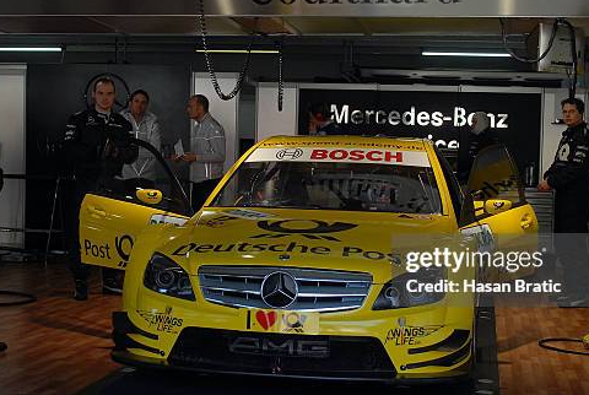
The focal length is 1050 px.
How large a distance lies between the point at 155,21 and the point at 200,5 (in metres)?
0.69

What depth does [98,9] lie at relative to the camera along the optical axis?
7.42m

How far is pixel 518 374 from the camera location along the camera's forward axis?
6203 mm

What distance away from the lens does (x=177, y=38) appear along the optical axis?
21652 millimetres

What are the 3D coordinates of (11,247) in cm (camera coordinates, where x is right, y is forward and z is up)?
(-325, 1218, -57)

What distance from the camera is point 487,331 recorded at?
767 cm

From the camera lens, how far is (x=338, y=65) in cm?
2225

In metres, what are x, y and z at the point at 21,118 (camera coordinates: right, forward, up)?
(-3.20, 12.42, 0.93)

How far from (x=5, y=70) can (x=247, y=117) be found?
34.9ft

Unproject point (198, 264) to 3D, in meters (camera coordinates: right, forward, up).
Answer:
(-0.46, 5.07, -0.32)

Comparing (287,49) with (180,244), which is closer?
(180,244)

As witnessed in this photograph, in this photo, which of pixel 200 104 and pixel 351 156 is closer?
pixel 351 156

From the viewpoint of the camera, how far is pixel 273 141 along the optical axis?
22.4ft

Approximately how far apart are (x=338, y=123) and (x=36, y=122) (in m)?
3.60

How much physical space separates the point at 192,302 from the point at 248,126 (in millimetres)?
17258

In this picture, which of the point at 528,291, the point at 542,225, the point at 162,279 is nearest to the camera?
the point at 162,279

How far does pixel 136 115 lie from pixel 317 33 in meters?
2.69

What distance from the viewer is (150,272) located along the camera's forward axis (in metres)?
5.19

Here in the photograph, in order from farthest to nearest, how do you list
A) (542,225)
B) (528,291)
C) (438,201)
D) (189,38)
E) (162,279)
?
(189,38) > (542,225) > (528,291) > (438,201) > (162,279)

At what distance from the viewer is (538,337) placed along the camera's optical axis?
24.8 feet

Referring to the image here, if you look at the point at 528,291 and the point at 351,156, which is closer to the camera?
the point at 351,156

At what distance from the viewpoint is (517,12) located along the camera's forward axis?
22.5ft

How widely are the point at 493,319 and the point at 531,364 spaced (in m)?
1.62
